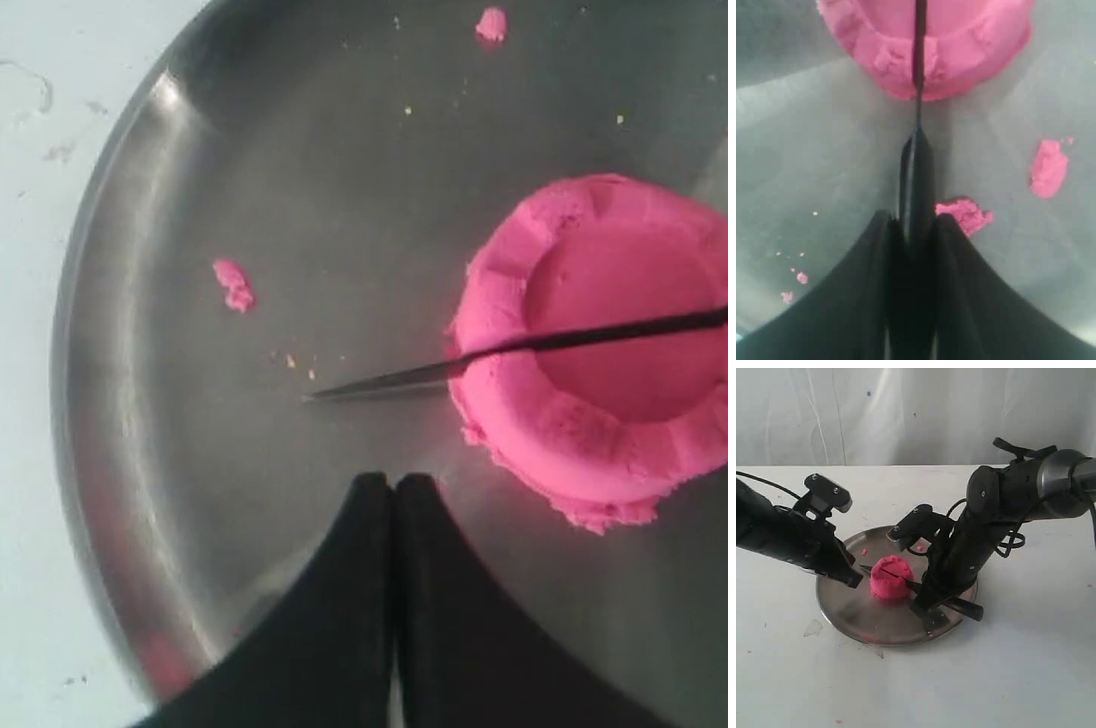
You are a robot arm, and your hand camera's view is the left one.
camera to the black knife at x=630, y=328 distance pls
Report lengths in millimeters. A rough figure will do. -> Measured from the camera, the black knife at x=630, y=328 is 150 millimeters away.
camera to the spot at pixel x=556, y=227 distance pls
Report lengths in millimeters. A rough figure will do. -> Measured from the camera, the spot at pixel x=556, y=227 is 150 millimeters away.
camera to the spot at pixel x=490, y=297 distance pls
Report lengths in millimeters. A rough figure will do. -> Measured from the camera, the spot at pixel x=490, y=297 is 151 millimeters away.
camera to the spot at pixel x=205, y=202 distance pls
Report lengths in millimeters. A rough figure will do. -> Measured from the camera, the spot at pixel x=205, y=202 is 192 millimeters away.
